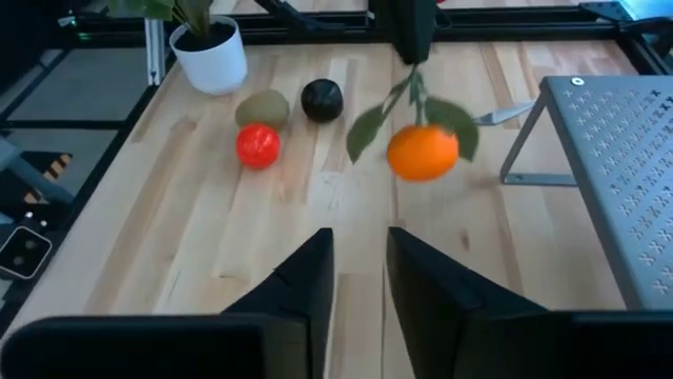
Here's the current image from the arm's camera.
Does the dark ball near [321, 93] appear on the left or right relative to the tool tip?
left
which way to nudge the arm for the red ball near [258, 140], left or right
left
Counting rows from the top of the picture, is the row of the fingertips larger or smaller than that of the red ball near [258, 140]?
larger
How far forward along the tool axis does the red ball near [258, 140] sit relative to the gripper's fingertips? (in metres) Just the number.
0.304
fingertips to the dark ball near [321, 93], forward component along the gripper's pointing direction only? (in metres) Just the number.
0.362
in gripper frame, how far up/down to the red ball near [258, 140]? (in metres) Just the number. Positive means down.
0.035
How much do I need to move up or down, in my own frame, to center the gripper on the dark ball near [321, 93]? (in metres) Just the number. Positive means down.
-0.014
